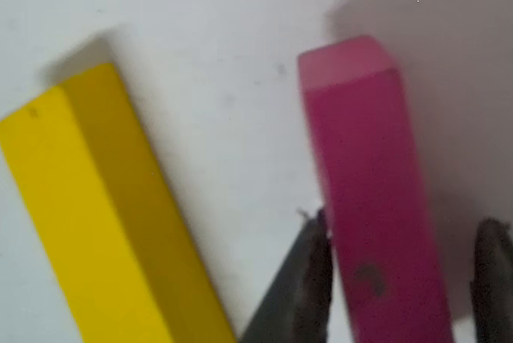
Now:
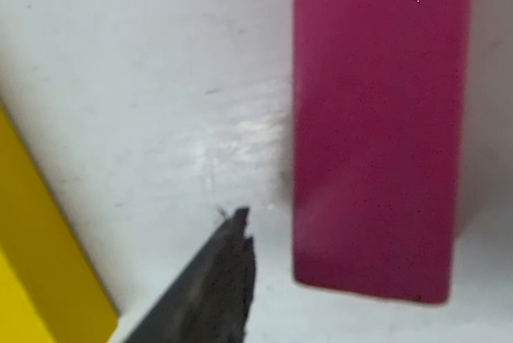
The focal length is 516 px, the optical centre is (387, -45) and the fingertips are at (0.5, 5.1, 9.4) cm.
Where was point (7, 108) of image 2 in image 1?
[179, 205]
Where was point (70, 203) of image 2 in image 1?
[228, 299]
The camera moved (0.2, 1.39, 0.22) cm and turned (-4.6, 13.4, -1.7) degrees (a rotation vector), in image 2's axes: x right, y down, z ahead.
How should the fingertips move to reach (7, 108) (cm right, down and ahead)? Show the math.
In image 1: (179, 205)
Lens distortion: small, but non-square pixels can throw off triangulation
Depth ≈ 11.1 cm
Right of the camera ≈ -8.2 cm
Down from the camera ≈ 3.1 cm
From the fingertips = (right, down, depth) - fingertips = (-8.2, 3.1, 11.1) - (0.5, 5.1, 9.4) = (-8.7, -2.0, 1.7) cm
Between the fingers? no
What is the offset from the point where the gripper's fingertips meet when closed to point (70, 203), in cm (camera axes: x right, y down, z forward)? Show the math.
In image 1: (228, 299)
Lens distortion: small, but non-square pixels can throw off triangulation
Depth ≈ 11.4 cm
Right of the camera ≈ -7.0 cm
Down from the camera ≈ 5.1 cm
From the fingertips = (right, down, depth) - fingertips = (-7.0, 5.1, 11.4) - (0.5, 5.1, 9.4) = (-7.5, 0.0, 2.0) cm
Between the fingers? no
